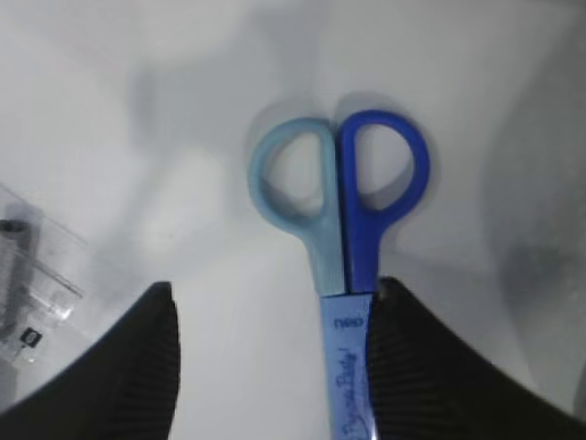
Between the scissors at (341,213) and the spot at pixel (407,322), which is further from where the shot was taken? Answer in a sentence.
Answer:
As for the spot at pixel (407,322) and the scissors at (341,213), the farther away is the scissors at (341,213).
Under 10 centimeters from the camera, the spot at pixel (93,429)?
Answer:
yes
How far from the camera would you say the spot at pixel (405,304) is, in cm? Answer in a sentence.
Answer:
The estimated depth of the spot at pixel (405,304) from the camera is 10.6 centimeters.
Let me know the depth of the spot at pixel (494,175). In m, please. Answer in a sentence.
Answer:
The spot at pixel (494,175) sits 0.169 meters from the camera.
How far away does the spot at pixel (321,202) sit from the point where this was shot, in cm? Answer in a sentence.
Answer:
In this image, the depth of the spot at pixel (321,202) is roughly 16.8 centimeters.
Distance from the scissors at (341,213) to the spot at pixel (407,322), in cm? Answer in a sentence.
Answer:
From the spot at pixel (407,322) to the scissors at (341,213) it is 7.1 centimeters.
